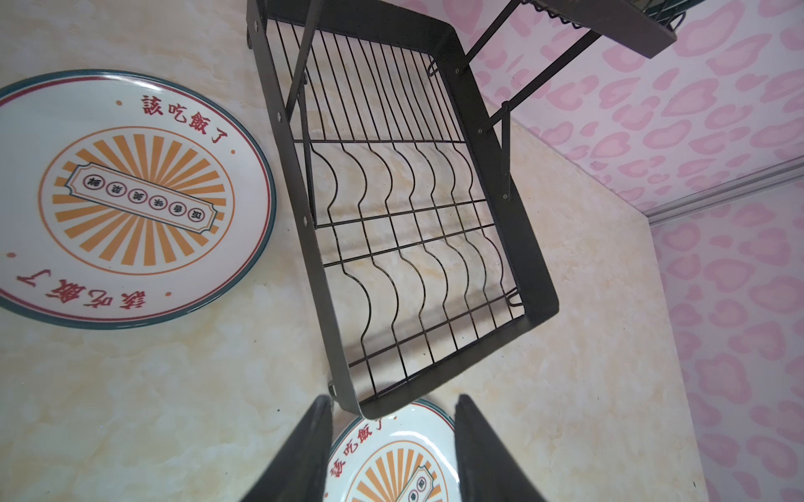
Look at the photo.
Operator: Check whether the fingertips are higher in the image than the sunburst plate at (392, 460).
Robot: yes
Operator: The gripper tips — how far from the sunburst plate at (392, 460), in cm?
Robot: 22.7
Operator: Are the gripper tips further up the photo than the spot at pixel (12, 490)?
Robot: yes
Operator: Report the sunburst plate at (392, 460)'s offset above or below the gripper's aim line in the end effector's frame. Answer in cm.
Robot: down 20.7
